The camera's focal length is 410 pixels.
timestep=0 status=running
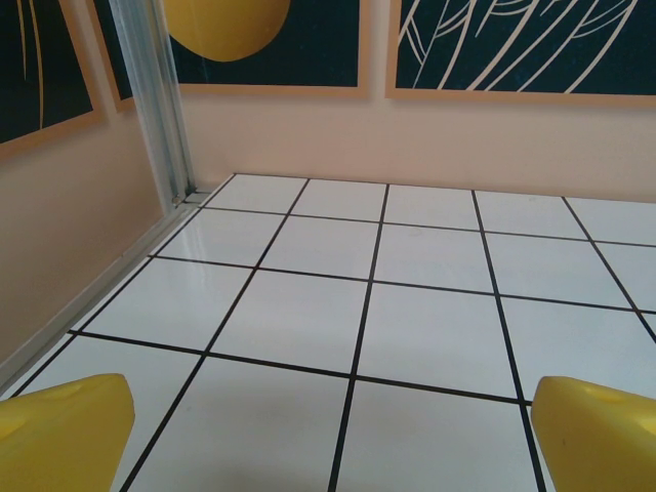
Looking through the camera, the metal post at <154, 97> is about 18.7 in away.
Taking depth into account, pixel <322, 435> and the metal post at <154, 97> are 16.8 in apart.
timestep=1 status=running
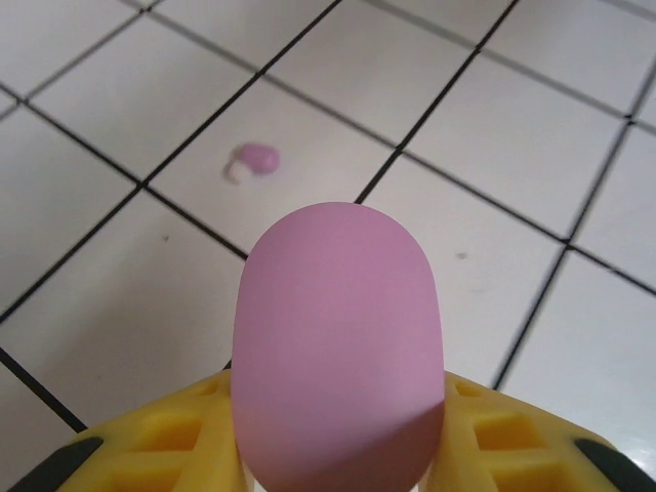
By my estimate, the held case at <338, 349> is 2.8 in from the camera.
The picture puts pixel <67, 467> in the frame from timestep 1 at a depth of 2.2 in.
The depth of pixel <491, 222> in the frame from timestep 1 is 8.2 in.
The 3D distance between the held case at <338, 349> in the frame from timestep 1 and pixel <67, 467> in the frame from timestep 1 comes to 1.7 in.
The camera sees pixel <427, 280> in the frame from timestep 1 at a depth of 3.2 in.
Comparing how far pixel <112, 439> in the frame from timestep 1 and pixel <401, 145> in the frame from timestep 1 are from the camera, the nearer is pixel <112, 439> in the frame from timestep 1.
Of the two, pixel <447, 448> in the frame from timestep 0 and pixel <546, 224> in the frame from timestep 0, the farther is pixel <546, 224> in the frame from timestep 0.
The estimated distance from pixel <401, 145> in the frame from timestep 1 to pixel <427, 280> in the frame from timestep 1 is 6.4 in.
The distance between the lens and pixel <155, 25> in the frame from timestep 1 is 10.5 in.
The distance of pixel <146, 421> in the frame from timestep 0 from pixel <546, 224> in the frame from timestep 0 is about 15.5 in.
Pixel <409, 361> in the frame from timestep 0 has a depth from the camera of 10.4 in.
